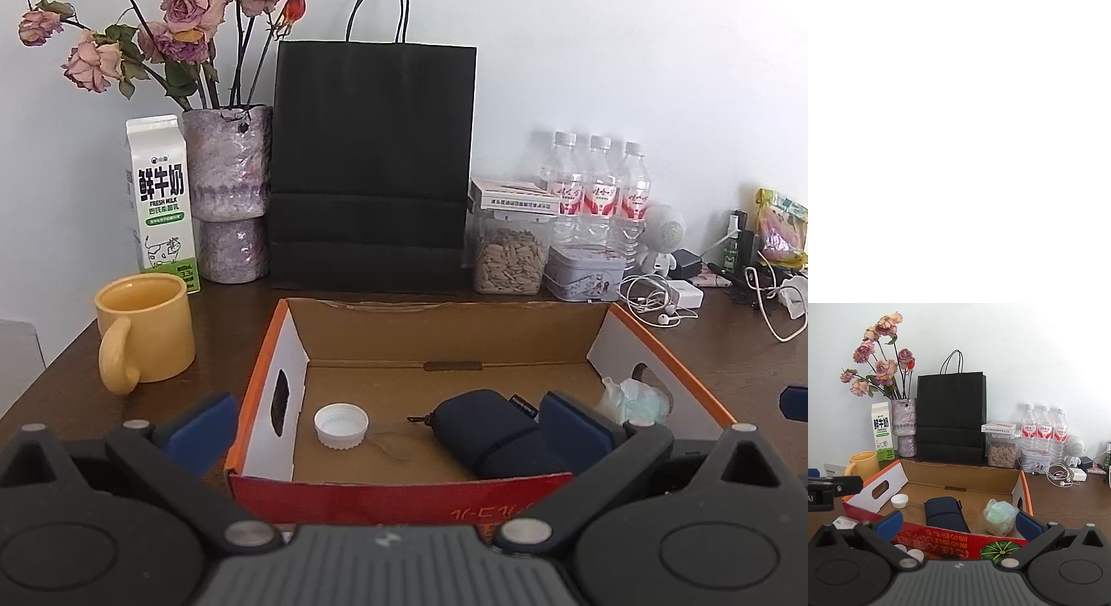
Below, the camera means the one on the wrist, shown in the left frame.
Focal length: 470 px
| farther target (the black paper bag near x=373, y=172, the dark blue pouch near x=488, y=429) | The black paper bag |
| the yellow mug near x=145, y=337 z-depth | 379 millimetres |
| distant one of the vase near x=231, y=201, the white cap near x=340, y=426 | The vase |
